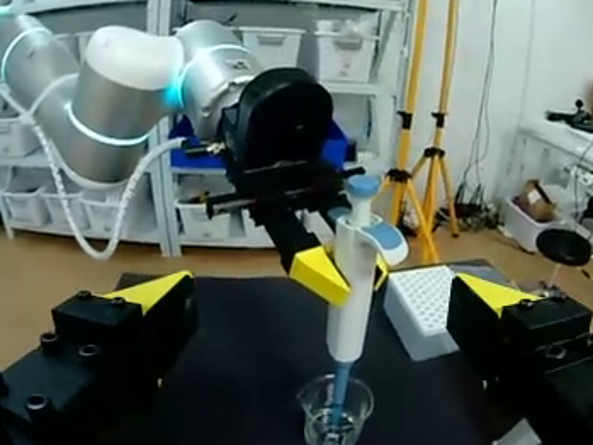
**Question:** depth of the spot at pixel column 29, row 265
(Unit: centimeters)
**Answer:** 162.5 centimeters.

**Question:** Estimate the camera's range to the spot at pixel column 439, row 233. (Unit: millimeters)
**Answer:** 2294 millimeters.

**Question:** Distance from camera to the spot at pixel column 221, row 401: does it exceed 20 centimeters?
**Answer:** Yep.

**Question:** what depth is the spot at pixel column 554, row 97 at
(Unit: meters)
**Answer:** 2.212 meters.

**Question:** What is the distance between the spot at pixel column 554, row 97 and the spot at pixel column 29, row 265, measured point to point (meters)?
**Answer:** 3.854 meters.

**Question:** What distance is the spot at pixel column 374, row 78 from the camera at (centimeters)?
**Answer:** 192.5 centimeters.

